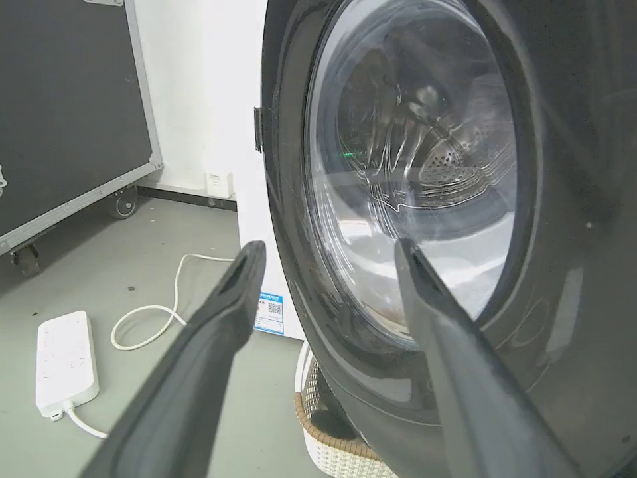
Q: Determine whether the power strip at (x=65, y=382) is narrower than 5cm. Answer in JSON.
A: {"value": false}
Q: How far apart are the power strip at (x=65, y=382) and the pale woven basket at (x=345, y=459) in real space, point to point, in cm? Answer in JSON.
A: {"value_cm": 53.8}
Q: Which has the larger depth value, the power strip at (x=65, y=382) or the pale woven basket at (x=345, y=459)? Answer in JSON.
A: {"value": "power strip"}
